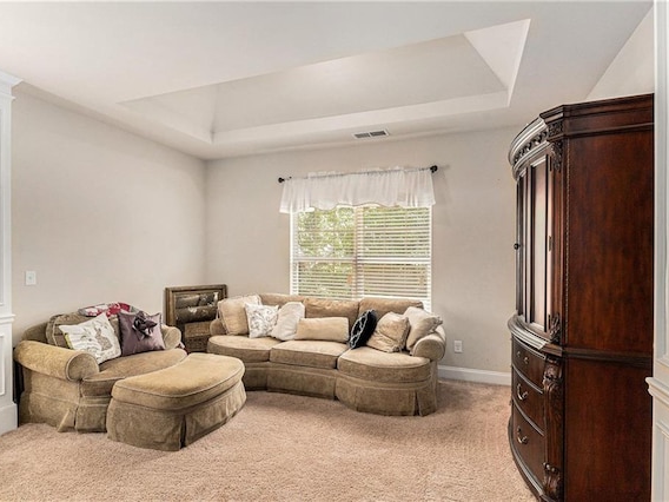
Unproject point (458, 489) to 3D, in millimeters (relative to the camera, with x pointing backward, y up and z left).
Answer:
(-2190, -1359, -709)

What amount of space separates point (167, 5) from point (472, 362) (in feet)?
13.0

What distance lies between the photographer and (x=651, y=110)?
175cm

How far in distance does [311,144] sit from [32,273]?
3.01 meters

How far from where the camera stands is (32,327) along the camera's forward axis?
3.31 m

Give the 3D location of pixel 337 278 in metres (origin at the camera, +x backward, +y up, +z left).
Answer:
(-4.76, -0.34, -0.04)

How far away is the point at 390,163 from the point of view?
4.43 m

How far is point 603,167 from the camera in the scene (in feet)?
6.09

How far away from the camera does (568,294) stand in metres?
1.91

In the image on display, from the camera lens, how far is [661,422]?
51.4 inches

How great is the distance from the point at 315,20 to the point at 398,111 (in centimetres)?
179

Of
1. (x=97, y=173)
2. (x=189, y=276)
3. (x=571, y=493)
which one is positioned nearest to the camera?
(x=571, y=493)

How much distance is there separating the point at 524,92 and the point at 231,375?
3.25 metres

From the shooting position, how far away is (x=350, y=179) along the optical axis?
452 cm

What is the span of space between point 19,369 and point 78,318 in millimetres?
535

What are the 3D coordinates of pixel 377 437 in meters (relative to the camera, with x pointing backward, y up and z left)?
(-2.81, -1.36, -0.31)

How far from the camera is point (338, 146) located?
4.67m

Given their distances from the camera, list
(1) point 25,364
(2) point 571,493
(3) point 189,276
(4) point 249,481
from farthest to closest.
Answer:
1. (3) point 189,276
2. (1) point 25,364
3. (4) point 249,481
4. (2) point 571,493

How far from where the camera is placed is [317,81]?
3855 millimetres

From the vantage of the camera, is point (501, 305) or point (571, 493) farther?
point (501, 305)

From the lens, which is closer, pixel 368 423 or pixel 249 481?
pixel 249 481

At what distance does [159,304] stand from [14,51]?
2869mm

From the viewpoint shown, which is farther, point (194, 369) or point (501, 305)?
point (501, 305)
